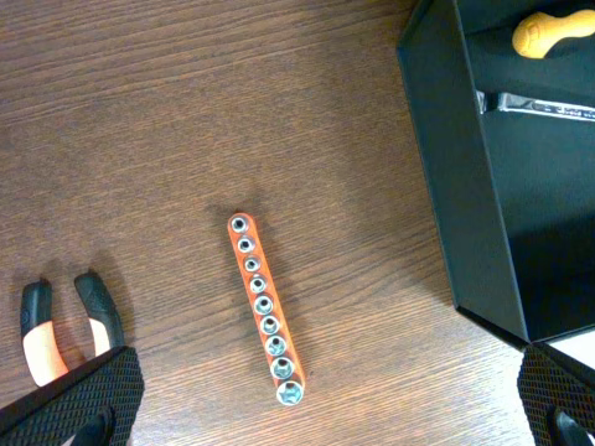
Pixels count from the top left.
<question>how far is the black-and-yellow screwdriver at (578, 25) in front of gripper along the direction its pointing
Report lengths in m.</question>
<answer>Roughly 0.198 meters.</answer>
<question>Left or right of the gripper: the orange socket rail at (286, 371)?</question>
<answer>left</answer>
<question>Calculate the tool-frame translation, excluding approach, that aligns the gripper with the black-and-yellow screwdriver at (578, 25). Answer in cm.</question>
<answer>Shift 14.8 centimeters to the right and 7.4 centimeters up.</answer>
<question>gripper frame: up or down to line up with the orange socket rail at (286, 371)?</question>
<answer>In the end effector's frame, the vertical direction toward the orange socket rail at (286, 371) is down.</answer>
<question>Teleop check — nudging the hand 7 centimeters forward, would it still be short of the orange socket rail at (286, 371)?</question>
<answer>yes</answer>
